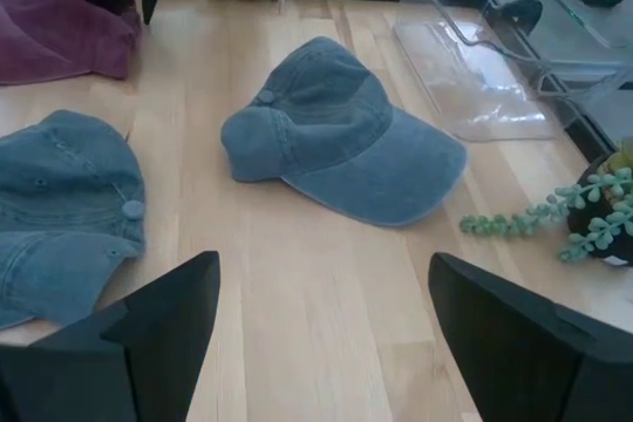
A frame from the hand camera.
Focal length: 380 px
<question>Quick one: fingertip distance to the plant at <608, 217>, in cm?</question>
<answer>29.3cm</answer>
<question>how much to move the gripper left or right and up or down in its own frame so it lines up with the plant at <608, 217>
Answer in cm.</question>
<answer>right: 23.1cm, down: 4.9cm</answer>
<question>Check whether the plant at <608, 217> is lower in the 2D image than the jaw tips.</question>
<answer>no</answer>
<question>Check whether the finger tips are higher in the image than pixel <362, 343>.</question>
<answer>yes</answer>
